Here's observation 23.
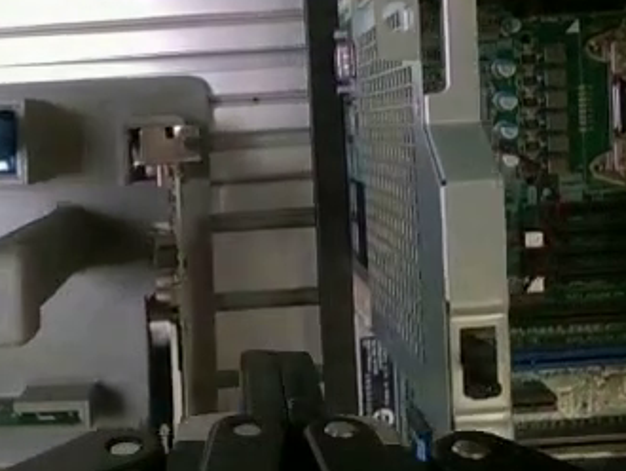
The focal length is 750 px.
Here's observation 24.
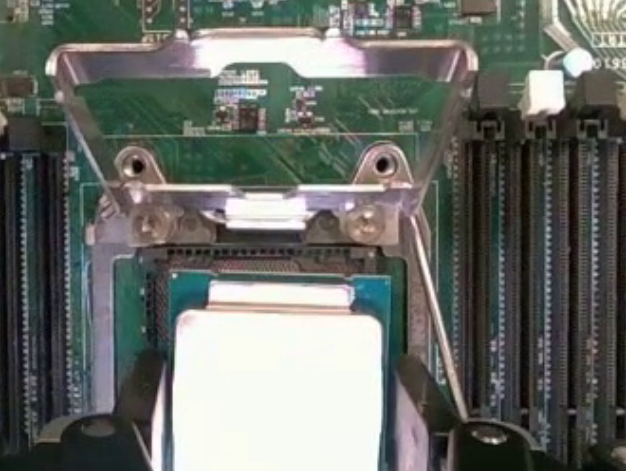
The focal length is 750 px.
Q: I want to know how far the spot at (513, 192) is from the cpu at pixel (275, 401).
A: approximately 2.7 inches
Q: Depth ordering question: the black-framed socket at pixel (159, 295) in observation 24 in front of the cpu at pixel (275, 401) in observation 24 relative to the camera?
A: no
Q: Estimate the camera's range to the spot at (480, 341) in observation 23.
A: approximately 8.3 inches
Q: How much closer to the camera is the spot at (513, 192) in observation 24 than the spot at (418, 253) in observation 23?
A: 2.6 inches
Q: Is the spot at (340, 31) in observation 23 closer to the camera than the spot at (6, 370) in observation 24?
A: no
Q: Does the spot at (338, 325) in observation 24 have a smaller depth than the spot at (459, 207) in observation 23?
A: yes
